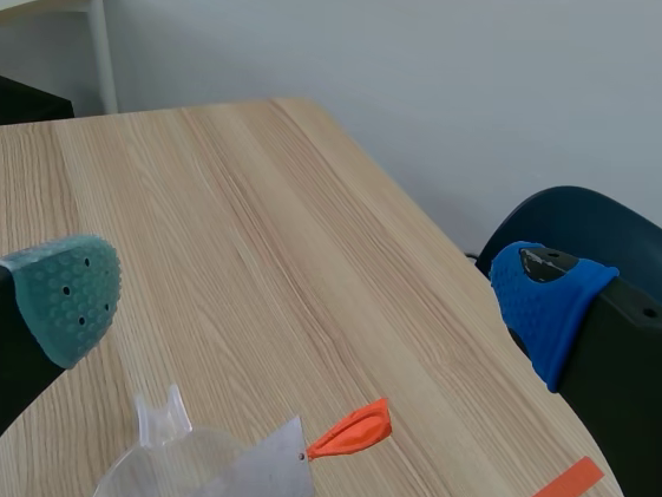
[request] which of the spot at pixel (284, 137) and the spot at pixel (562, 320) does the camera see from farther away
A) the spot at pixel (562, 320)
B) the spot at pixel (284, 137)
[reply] B
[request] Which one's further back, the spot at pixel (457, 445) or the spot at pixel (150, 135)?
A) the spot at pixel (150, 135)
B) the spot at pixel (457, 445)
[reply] A
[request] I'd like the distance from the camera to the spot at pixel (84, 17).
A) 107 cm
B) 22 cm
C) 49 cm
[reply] A
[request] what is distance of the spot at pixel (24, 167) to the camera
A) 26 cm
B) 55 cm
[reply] B
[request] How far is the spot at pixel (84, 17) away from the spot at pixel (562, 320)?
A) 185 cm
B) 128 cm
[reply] B
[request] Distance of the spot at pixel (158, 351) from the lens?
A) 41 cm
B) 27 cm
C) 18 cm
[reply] A
